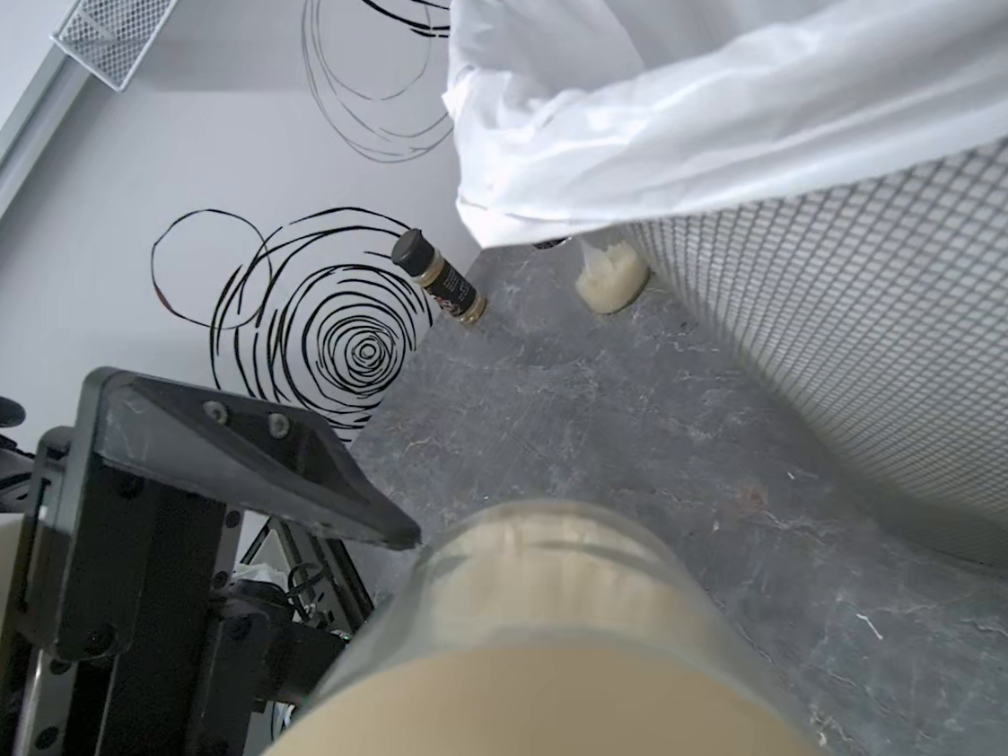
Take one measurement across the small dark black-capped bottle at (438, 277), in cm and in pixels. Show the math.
Actual span ≈ 11.3 cm
Edges: (399, 238), (479, 318)
Span in pixels = √((479 − 399)² + (318 − 238)²) = 113 px
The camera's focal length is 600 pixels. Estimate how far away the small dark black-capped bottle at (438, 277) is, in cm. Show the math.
Depth = focal length × actual span ÷ span in pixels = 600 × 11.3 ÷ 113 = 60.0 cm
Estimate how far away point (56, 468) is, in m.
0.158
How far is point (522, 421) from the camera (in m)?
0.548
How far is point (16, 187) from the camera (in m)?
0.533
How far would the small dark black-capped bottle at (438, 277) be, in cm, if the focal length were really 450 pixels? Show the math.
Depth = focal length × actual span ÷ span in pixels = 450 × 11.3 ÷ 113 = 45.0 cm
